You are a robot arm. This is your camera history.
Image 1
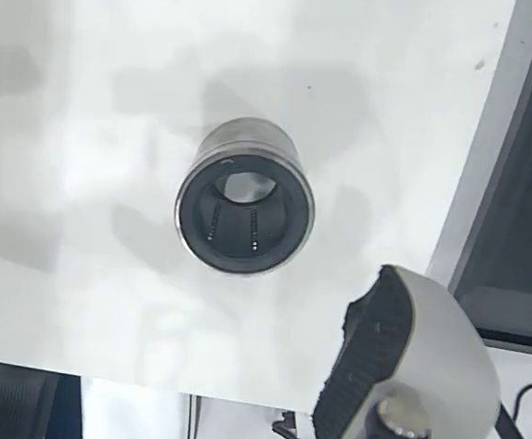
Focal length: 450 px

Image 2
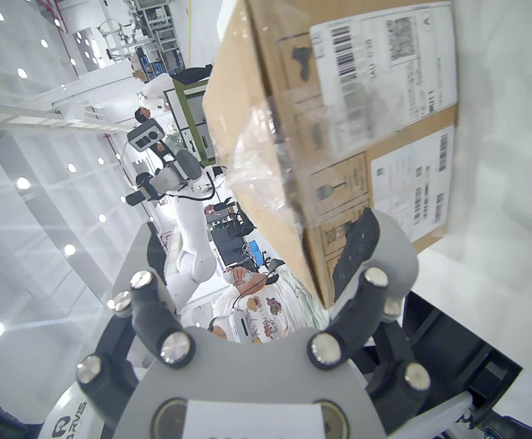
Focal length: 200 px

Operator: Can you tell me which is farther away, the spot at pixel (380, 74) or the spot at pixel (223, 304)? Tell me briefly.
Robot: The spot at pixel (223, 304) is more distant.
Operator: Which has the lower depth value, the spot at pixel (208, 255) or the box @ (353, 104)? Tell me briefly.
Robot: It looks like the box @ (353, 104) is nearer.
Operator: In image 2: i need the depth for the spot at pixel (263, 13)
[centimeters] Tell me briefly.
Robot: Approximately 8.8 centimetres.
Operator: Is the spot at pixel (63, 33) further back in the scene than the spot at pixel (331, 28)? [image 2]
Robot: Yes.
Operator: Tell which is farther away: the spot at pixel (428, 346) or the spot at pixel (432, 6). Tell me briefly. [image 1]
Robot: It's the spot at pixel (432, 6).
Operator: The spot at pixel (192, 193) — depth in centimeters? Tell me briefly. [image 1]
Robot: 16.4 centimetres, roughly.
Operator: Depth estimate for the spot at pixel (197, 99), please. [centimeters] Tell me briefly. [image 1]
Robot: About 21.9 centimetres from the camera.
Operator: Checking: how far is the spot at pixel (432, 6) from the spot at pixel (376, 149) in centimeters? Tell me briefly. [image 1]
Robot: Approximately 6.1 centimetres.
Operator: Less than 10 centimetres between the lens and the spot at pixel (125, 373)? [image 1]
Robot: No.
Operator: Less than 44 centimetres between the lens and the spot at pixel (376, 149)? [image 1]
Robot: Yes.
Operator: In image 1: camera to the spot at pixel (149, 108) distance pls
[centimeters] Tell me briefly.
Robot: It's 22.0 centimetres away.
